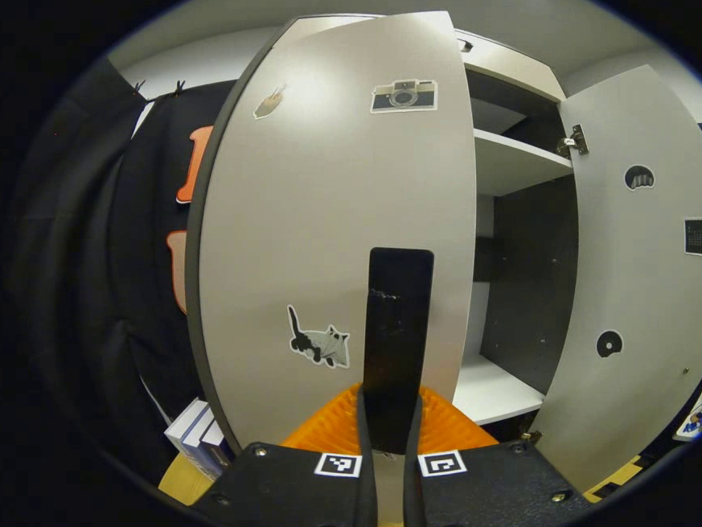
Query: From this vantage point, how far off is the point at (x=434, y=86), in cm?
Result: 11.2 centimetres
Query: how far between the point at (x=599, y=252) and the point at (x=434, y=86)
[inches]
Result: 6.5 inches
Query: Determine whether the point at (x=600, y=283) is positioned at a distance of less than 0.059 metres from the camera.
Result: no
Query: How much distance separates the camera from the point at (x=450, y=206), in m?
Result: 0.114 metres
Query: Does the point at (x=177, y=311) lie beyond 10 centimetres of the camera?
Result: yes
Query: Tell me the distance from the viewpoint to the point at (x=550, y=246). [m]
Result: 0.172 metres
